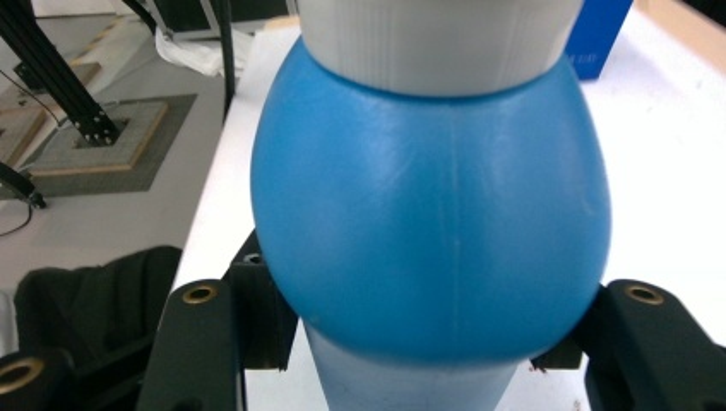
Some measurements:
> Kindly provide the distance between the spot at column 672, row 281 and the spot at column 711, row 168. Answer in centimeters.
about 12.3 cm
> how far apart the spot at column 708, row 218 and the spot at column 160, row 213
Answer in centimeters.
about 134.7 cm
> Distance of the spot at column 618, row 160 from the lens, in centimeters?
about 30.2 cm
